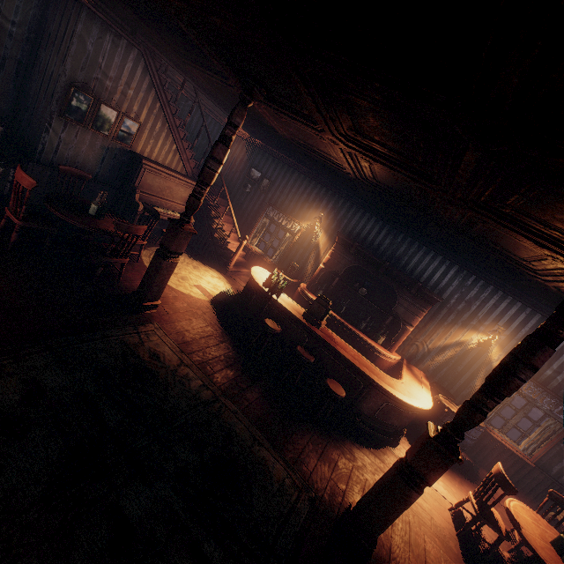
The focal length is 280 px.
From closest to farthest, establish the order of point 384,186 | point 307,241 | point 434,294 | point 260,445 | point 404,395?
point 260,445, point 384,186, point 404,395, point 434,294, point 307,241

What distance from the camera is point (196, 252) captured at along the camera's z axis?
29.0 ft

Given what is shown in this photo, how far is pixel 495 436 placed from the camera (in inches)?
266

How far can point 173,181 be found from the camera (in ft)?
24.8

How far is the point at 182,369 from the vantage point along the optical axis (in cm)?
412

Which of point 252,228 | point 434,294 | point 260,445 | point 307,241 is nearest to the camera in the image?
point 260,445

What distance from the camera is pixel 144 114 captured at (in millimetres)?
6590

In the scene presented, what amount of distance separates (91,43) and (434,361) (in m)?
10.2

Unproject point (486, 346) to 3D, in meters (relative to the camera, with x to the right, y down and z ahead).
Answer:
(5.00, 1.59, 6.91)

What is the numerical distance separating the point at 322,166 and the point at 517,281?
4859mm

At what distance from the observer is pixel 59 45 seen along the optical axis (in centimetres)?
514

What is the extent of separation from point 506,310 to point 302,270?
5301mm

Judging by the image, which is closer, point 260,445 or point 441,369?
point 260,445

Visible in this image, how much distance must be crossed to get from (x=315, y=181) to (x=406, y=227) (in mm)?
3067

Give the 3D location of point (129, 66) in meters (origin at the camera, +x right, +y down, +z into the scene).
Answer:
(-3.14, -4.45, 5.82)

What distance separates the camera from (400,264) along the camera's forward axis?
773 centimetres

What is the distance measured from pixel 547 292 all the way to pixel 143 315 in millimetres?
7114

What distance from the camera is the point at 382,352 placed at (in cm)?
721

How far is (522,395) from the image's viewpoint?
6609mm

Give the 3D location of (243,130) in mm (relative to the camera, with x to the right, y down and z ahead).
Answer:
(-1289, -5083, 9484)

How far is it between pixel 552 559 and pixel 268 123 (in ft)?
27.5

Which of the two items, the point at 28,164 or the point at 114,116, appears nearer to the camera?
the point at 28,164

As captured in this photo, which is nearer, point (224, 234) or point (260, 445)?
point (260, 445)
